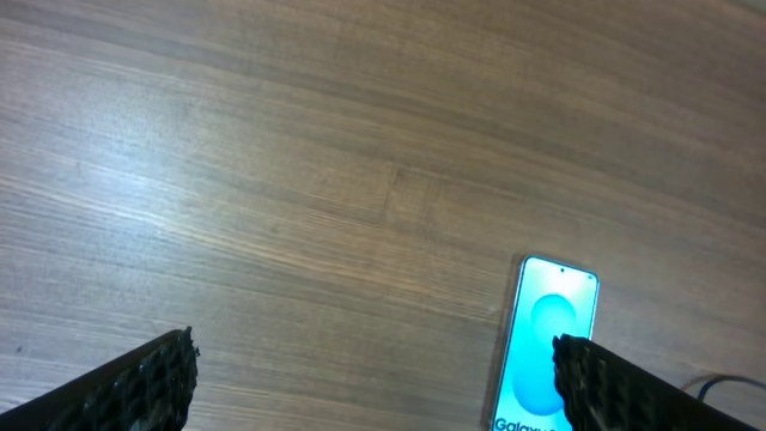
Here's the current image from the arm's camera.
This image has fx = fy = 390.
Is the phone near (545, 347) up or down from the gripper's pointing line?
down

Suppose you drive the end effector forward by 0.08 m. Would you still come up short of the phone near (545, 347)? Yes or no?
yes

